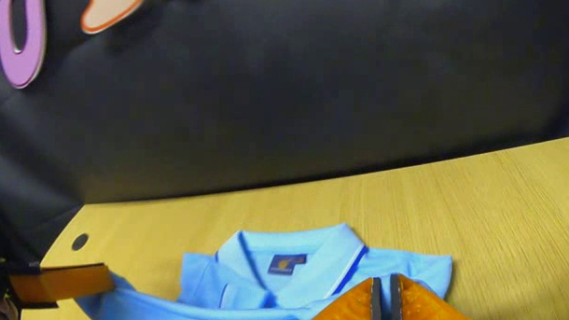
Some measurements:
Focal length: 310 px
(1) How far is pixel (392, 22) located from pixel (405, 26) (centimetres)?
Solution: 1.6 cm
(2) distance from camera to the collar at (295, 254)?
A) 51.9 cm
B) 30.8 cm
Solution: B)
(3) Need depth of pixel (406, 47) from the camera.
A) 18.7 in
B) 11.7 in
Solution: B)
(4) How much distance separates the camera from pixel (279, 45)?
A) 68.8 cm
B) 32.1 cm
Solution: B)
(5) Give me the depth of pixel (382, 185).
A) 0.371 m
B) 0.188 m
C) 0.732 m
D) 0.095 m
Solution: A)
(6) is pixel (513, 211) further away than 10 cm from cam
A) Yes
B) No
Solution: A)
